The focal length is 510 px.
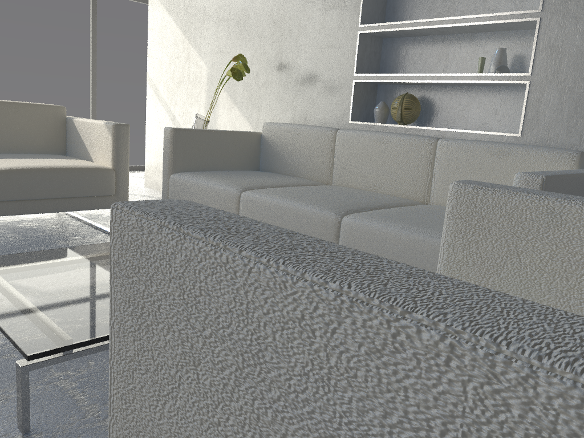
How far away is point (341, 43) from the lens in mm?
2785

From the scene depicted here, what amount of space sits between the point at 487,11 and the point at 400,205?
1.10 meters

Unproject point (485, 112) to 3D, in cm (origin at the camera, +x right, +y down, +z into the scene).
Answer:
(95, -52, 247)

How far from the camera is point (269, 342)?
33 cm

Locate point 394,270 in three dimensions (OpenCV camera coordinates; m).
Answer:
(0.07, 0.03, 0.33)

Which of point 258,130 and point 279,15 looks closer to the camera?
point 279,15

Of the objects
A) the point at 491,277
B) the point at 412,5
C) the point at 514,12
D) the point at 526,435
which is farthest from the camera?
the point at 412,5

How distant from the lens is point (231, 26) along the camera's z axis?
11.2ft

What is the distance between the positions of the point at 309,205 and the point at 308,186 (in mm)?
510

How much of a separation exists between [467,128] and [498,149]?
587mm

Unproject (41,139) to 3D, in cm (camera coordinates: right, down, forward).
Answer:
(-142, -45, 288)

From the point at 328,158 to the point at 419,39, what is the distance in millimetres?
811

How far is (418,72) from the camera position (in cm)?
271

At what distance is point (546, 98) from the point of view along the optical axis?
81.7 inches

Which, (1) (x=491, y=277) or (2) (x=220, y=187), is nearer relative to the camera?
(1) (x=491, y=277)

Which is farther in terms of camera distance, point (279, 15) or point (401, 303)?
point (279, 15)

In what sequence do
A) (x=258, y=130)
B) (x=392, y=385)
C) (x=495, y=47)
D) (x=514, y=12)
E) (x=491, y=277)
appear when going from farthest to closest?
(x=258, y=130), (x=495, y=47), (x=514, y=12), (x=491, y=277), (x=392, y=385)

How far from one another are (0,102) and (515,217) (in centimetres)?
275

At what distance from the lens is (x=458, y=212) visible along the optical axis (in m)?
0.94

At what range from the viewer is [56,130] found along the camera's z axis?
2.93 metres

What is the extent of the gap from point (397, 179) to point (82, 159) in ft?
5.52

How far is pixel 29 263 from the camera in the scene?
1.54 meters

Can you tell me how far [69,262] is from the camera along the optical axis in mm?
1586
